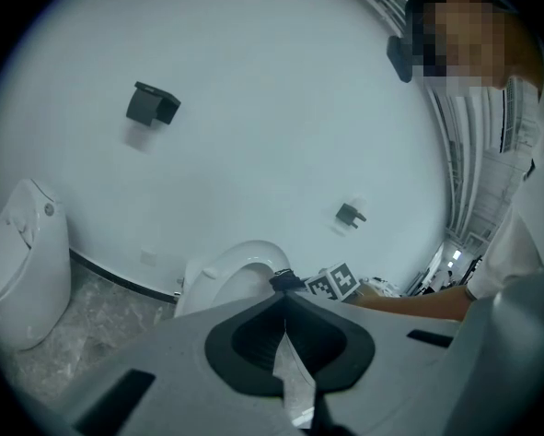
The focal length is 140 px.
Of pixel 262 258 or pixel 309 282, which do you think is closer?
pixel 309 282

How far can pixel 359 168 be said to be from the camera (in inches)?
28.89

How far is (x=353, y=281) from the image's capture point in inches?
9.47

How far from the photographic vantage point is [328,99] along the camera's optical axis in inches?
21.09

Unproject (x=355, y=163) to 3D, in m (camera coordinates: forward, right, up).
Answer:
(0.717, 0.491, 0.327)

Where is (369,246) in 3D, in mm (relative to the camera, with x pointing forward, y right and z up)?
(1057, 863, -250)

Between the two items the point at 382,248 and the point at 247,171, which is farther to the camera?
the point at 382,248

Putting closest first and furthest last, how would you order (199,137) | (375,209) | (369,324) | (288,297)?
1. (369,324)
2. (288,297)
3. (199,137)
4. (375,209)

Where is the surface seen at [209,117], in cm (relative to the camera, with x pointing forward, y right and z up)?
(47.2, -25.5, 40.4)

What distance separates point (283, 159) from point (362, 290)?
1.447 metres

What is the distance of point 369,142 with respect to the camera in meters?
0.680

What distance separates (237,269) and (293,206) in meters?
0.456

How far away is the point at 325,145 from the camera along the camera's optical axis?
63.4 cm

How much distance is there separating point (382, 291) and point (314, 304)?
1.772 m

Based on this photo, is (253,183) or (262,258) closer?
(262,258)

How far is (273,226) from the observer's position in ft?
2.412

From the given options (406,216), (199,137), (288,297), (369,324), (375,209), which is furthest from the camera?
(406,216)

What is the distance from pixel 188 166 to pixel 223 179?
0.159 metres

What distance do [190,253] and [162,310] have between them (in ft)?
1.657

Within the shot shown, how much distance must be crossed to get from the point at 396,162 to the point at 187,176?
1344 mm

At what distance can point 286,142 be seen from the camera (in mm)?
588

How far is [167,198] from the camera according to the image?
546 mm

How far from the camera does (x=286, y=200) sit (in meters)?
0.698
